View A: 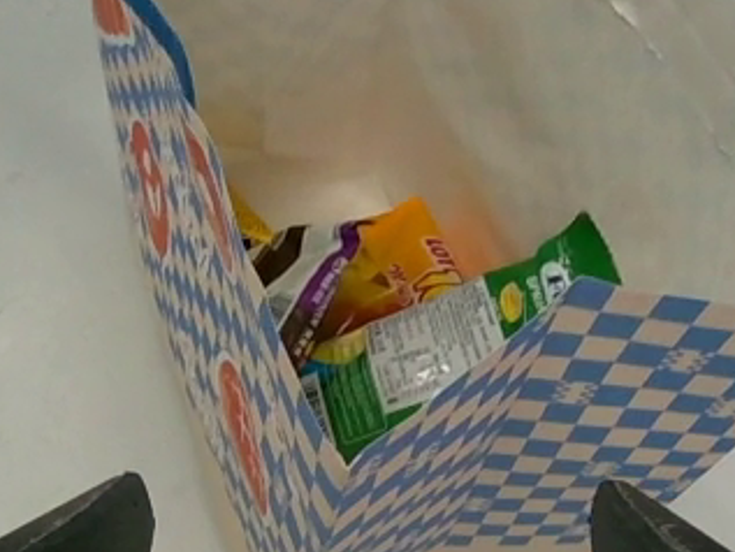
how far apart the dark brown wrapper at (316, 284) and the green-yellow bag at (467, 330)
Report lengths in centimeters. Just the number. 7.2
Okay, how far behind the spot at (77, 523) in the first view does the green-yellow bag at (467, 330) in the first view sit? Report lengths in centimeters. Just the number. 29.2
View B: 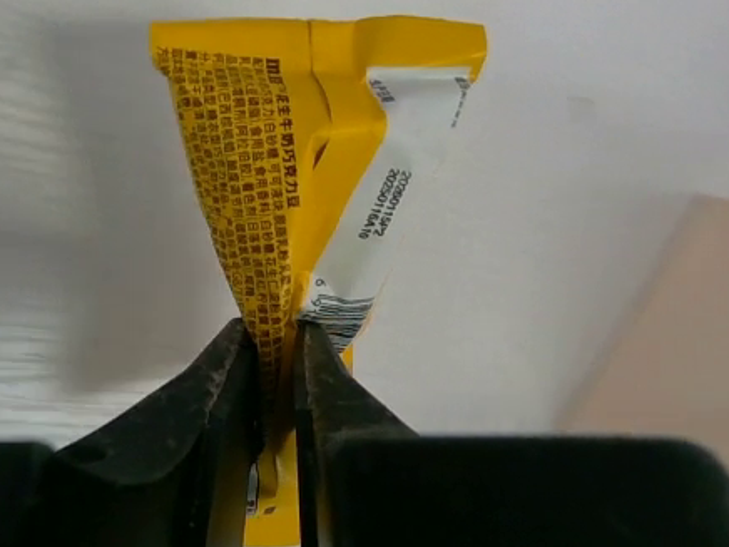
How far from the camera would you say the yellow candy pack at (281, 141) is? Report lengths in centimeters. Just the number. 11.9
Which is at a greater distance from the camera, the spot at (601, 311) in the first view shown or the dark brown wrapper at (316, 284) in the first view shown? dark brown wrapper at (316, 284) in the first view shown
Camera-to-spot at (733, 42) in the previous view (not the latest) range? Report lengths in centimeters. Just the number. 29.9
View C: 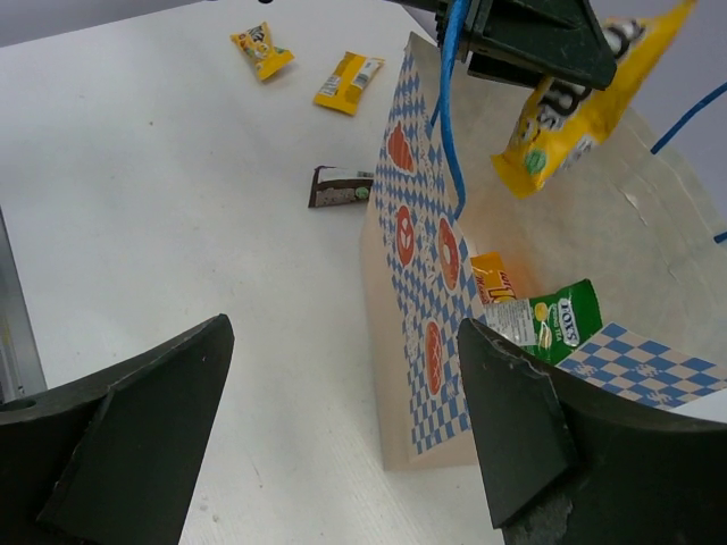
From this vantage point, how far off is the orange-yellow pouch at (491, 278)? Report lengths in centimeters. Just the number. 48.2
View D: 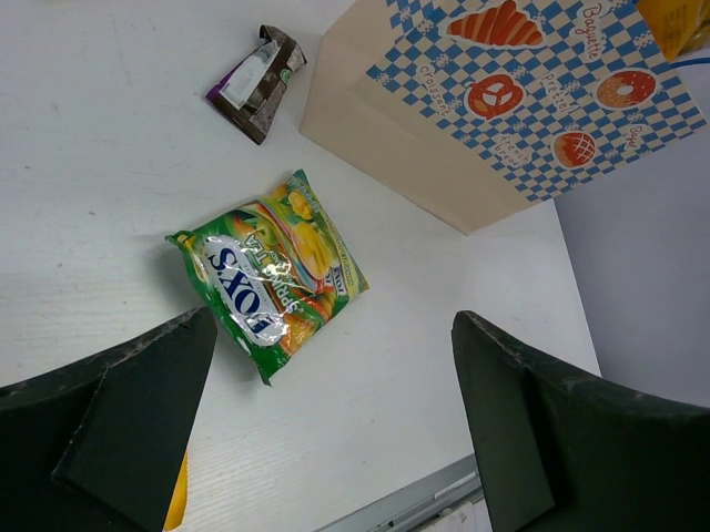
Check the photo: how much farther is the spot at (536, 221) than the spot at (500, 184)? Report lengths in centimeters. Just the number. 24.0
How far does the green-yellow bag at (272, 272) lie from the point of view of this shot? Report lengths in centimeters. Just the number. 35.5
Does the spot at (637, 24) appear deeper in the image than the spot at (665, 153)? no
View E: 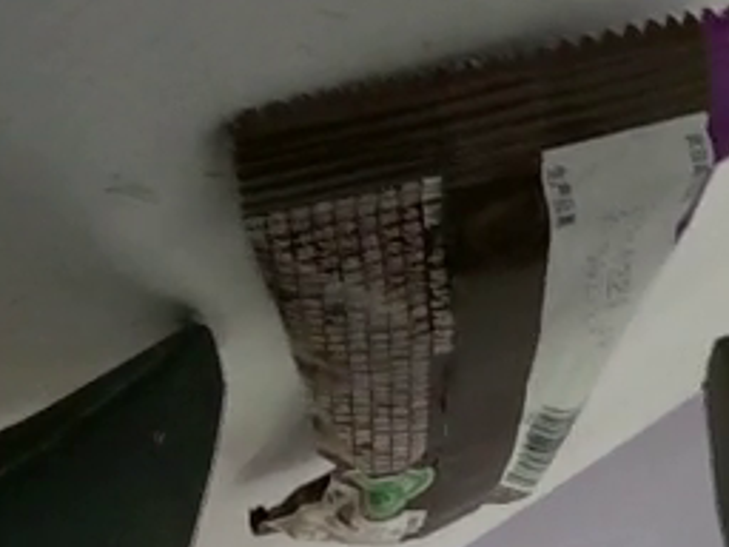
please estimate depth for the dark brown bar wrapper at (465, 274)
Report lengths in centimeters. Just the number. 11.8
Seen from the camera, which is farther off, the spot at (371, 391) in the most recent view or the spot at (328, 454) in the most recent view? spot at (328, 454) in the most recent view
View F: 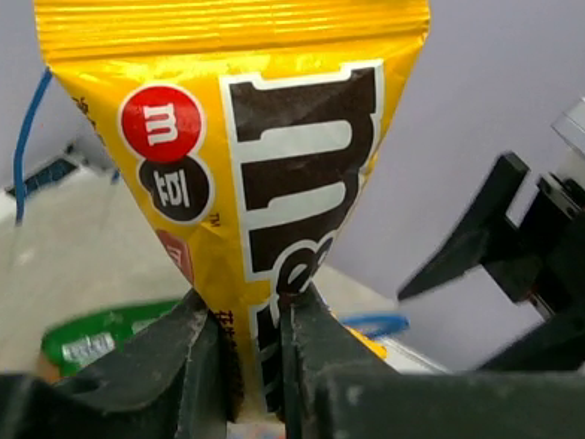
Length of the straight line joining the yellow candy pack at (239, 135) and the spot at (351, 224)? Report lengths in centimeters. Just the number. 68.1
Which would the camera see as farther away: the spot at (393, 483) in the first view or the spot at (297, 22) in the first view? spot at (297, 22) in the first view
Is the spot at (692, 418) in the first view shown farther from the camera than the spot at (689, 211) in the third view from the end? no
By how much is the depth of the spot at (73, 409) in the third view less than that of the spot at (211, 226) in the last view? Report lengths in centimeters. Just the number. 2.5
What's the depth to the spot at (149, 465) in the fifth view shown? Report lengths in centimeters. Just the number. 11.9
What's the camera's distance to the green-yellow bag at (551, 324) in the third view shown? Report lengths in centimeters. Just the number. 41.0
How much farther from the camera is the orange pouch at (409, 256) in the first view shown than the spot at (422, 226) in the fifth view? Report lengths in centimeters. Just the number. 35.1
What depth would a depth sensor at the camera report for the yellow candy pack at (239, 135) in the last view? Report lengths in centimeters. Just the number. 8.8
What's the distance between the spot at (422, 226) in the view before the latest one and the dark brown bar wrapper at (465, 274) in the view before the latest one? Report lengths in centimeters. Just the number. 0.8
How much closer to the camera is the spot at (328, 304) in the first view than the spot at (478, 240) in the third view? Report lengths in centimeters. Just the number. 9.3
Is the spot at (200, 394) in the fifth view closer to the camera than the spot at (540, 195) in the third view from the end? yes
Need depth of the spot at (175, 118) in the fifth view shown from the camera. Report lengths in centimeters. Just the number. 10.4
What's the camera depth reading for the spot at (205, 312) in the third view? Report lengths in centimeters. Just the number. 50.8
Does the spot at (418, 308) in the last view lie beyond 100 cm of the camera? no
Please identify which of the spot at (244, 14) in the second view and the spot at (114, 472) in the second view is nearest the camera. spot at (114, 472) in the second view
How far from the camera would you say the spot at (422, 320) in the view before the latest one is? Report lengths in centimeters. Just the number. 12.3
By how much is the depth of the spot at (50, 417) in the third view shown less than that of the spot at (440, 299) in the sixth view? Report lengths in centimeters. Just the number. 70.9
